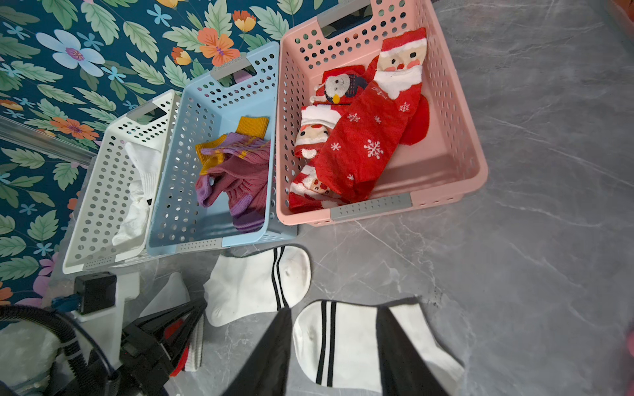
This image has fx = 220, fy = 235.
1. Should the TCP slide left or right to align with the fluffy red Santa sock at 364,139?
Right
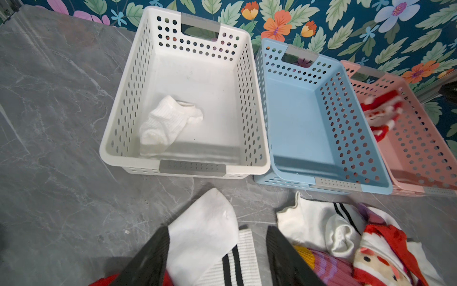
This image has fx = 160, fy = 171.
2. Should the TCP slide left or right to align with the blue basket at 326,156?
Right
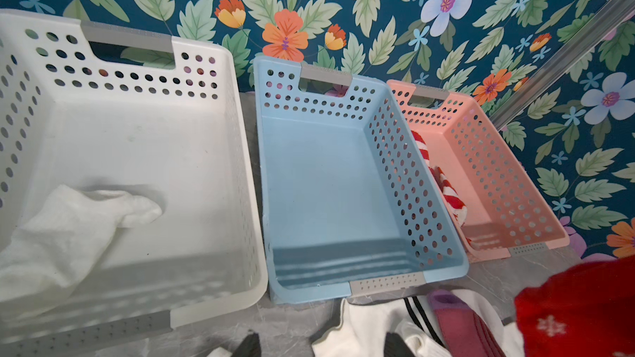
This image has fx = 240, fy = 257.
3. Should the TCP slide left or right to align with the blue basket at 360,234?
Right
